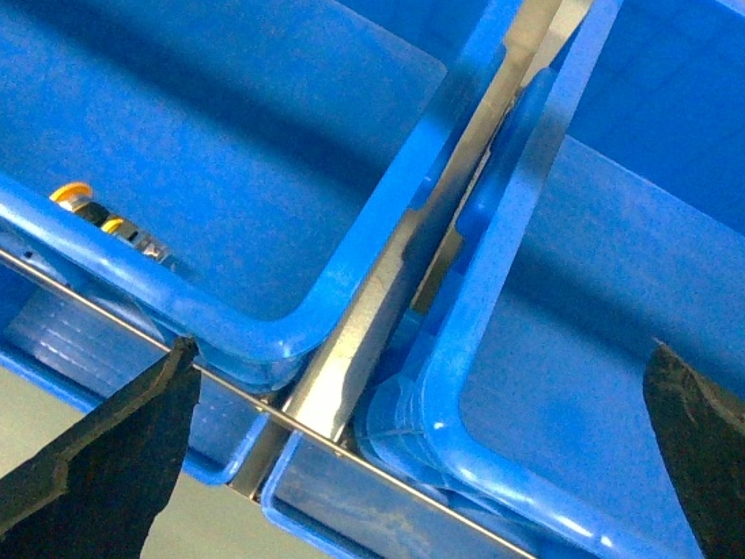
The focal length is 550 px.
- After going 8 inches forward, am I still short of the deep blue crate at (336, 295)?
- No.
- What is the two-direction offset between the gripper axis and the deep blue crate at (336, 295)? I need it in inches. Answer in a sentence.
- The gripper should go 0.9 inches left and 1.8 inches down.
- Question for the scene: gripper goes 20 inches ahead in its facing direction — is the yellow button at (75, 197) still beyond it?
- No.
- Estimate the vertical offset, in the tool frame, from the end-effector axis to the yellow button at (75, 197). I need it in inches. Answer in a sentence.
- For the arm to point straight at the yellow button at (75, 197), its up/down shift in the tool frame is 2.9 inches down.
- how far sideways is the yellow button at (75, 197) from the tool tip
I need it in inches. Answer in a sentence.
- That's 7.9 inches left.
